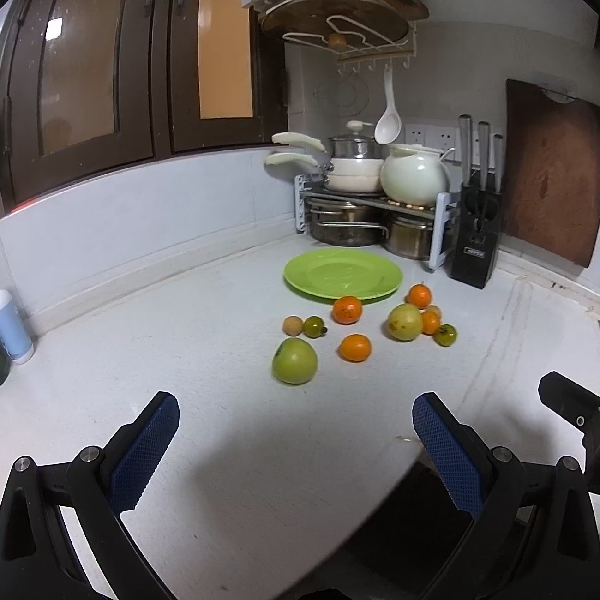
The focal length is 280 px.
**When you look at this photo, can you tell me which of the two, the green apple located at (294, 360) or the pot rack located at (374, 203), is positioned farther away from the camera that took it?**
the pot rack

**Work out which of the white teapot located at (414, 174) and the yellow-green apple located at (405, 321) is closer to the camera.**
the yellow-green apple

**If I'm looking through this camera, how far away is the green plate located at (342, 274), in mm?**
~539 mm

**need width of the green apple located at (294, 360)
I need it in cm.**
~4.8 cm

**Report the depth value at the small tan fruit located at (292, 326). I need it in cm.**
~37.8 cm

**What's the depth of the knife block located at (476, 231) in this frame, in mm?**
~452 mm

